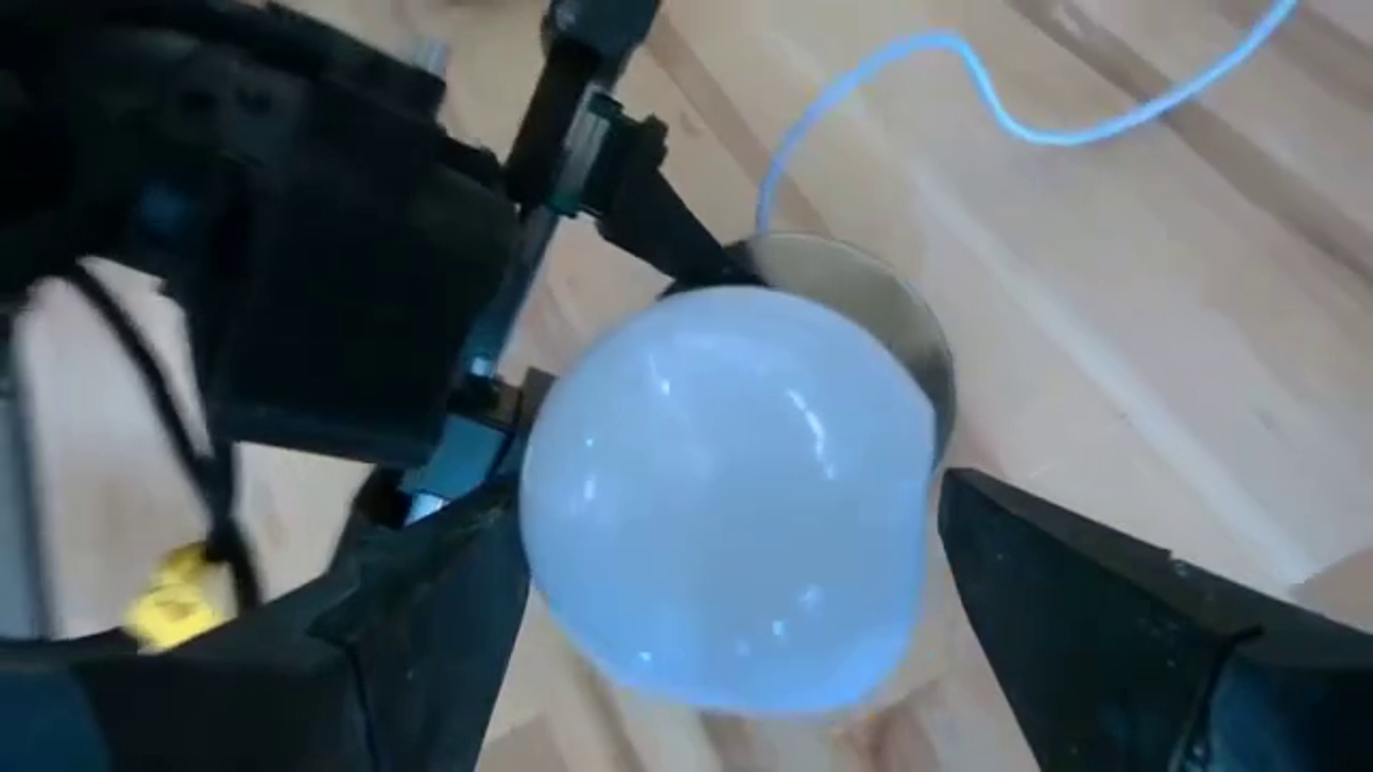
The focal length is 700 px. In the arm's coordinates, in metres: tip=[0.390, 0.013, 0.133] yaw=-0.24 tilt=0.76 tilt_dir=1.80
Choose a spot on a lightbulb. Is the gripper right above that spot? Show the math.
Lightbulb: at (728, 494)
Where the gripper would land: (752, 507)
Offset right in the image ≈ 0.004 m
Offset up in the image ≈ -0.002 m
Image right, in the arm's axes = (cos(yaw), sin(yaw)) = (cos(-0.24), sin(-0.24)) = (0.971, -0.238)
Image up, in the arm's axes = (-sin(yaw), cos(yaw)) = (0.238, 0.971)
Move = offset right × image right + offset up × image up = 0.004 × (0.971, -0.238) + (-0.002) × (0.238, 0.971) = (0.003, -0.003) m
Target = tip + move = (0.390, 0.013) + (0.003, -0.003) = (0.393, 0.010) m
Length of the move = √(0.003² + (-0.003)²) = 0.004 m
Lined up (within 0.02 m)? 0.004 < 0.02, so yes
